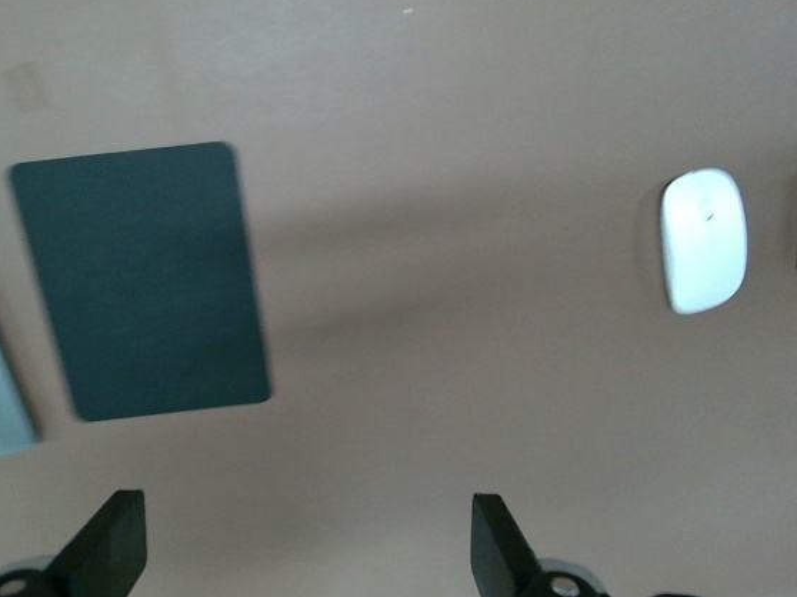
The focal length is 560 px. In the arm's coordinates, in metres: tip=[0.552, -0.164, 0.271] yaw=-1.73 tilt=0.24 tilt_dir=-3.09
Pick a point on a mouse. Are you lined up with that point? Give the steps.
Mouse: at (703, 217)
Where the gripper would land: (310, 262)
Offset right in the image ≈ 0.300 m
Offset up in the image ≈ 0.028 m
Image right, in the arm's axes = (cos(yaw), sin(yaw)) = (cos(-1.73), sin(-1.73)) = (-0.159, -0.987)
Image up, in the arm's axes = (-sin(yaw), cos(yaw)) = (0.987, -0.159)
Move = offset right × image right + offset up × image up = 0.300 × (-0.159, -0.987) + 0.028 × (0.987, -0.159) = (-0.020, -0.301) m
Goal = tip + move = (0.552, -0.164) + (-0.020, -0.301) = (0.532, -0.465) m
Length of the move = √((-0.020)² + (-0.301)²) = 0.302 m
Lined up (within 0.02 m)? 0.302 ≥ 0.02, so no
